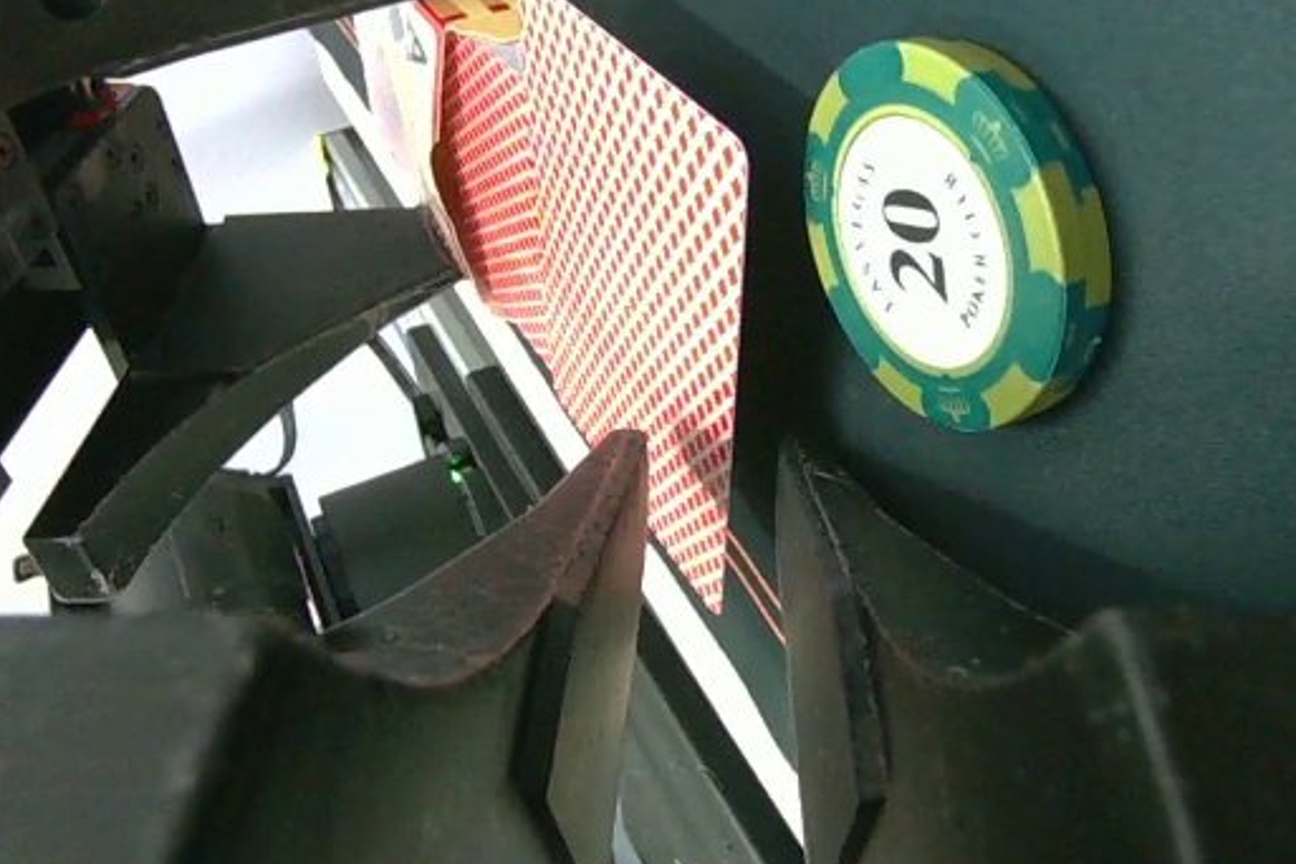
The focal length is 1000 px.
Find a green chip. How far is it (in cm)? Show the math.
Location: (953, 208)
Endpoints: (882, 44), (1029, 412)
Size in the image = √((1029 − 882)² + (412 − 44)²) = 396 px
True size ≈ 3.8 cm
Depth = focal length × true size ÷ size in the image = 1000 × 3.8 ÷ 396 = 9.6 cm
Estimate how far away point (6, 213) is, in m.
0.174
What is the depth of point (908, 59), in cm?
9.3
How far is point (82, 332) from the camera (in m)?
0.208
